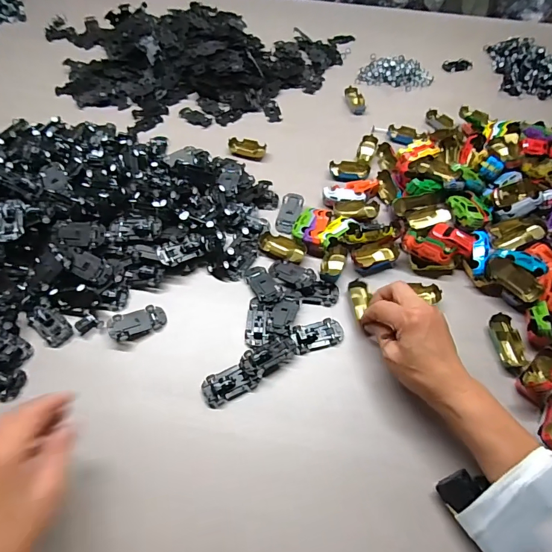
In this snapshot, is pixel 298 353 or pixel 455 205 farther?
pixel 455 205

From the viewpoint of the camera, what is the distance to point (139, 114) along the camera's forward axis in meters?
0.696

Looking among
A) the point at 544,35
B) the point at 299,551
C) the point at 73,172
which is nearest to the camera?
the point at 299,551

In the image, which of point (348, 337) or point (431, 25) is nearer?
point (348, 337)

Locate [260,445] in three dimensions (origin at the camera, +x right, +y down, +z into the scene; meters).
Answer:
(-0.015, 0.171, 0.386)

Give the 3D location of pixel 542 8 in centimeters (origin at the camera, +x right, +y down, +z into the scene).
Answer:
(120.3, -120.6, 173.0)

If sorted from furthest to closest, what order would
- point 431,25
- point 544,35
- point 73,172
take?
point 431,25
point 544,35
point 73,172

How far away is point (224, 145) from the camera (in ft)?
2.087

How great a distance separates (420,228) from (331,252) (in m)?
0.136

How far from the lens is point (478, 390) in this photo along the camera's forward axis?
0.360m

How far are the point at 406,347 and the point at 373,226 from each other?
18.8 cm

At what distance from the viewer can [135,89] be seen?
0.718 meters

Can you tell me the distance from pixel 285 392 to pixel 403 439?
5.01 inches

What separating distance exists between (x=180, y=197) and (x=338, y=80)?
45.6cm

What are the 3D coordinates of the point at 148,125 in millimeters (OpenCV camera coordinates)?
(-226, -267, 679)

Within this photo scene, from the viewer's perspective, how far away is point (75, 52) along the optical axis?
0.807 metres

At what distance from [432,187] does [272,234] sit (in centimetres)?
25.1

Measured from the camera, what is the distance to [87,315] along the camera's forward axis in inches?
17.96

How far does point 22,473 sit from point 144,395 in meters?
0.141

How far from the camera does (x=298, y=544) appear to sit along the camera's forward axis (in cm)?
34.3

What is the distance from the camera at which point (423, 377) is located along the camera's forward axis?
0.368 m

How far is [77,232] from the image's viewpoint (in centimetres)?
48.2
